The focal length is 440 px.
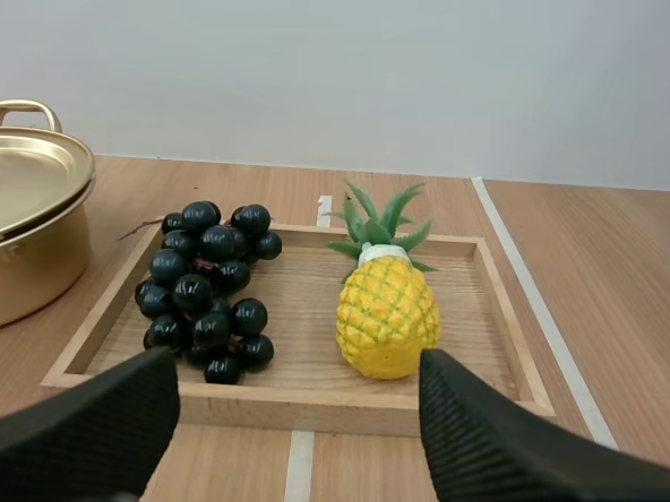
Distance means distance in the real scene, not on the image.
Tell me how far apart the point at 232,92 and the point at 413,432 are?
1.192 feet

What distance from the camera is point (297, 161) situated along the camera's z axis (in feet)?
1.59

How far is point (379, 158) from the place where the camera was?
1.564 feet

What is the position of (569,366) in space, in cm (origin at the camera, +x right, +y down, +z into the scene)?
(15.1, 7.5, 27.6)

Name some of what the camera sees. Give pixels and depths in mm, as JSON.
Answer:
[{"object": "pineapple", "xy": [387, 318], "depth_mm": 222}, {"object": "wooden tray", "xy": [305, 407], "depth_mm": 226}]

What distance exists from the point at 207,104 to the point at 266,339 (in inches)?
11.63

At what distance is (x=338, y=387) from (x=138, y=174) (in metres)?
0.33

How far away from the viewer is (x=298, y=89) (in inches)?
17.27

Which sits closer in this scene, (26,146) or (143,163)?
(26,146)

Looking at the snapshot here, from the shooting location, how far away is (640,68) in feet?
1.35

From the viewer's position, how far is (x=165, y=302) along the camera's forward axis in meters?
0.24

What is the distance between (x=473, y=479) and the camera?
76 mm

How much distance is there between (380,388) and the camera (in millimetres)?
250

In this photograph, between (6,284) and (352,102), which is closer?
(6,284)

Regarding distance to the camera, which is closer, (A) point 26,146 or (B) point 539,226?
(A) point 26,146

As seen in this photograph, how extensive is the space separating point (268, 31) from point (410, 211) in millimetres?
215

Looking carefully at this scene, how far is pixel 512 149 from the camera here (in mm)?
464

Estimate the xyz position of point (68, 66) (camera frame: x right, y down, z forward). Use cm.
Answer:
(-26.2, -18.2, 43.3)
